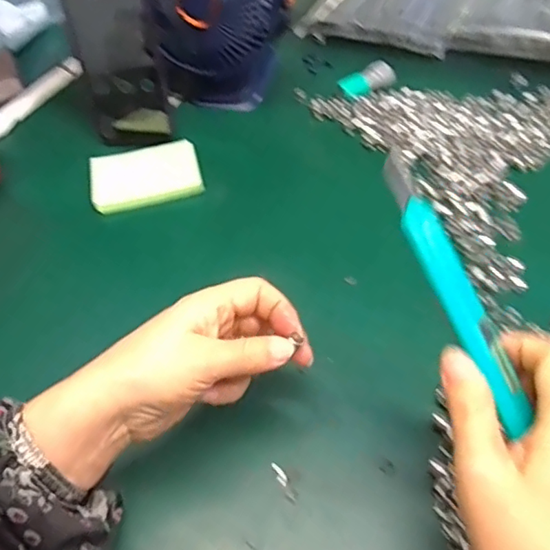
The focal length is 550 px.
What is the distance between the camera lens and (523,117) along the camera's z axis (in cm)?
54.8

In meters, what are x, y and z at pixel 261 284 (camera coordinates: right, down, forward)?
(-0.007, 0.005, 0.315)

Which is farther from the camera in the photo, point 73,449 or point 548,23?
point 548,23

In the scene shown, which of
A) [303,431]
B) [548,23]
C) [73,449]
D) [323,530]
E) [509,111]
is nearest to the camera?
[73,449]

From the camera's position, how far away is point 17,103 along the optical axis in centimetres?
64.3

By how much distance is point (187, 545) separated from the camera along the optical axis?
31.7cm

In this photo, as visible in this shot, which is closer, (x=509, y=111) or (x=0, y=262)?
(x=0, y=262)

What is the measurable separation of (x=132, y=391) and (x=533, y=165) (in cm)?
42.2

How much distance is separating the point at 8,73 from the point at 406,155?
1.558 ft

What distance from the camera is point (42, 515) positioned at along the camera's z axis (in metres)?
0.255

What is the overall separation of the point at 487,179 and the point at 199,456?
13.24 inches

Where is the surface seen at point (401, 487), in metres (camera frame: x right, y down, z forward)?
(0.075, 0.126, 0.329)

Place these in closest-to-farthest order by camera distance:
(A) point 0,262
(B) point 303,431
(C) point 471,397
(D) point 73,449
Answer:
(C) point 471,397 → (D) point 73,449 → (B) point 303,431 → (A) point 0,262

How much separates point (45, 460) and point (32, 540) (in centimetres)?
3.4

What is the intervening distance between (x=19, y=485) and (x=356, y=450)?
191mm

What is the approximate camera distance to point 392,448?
347mm

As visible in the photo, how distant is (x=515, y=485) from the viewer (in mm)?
215

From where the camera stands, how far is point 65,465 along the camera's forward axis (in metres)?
0.273

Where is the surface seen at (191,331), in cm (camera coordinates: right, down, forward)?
(-4.4, 2.9, 28.7)

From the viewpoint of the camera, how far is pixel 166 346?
0.283 meters

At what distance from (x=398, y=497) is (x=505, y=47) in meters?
0.535

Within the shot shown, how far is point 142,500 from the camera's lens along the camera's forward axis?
331mm

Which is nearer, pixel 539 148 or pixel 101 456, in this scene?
pixel 101 456
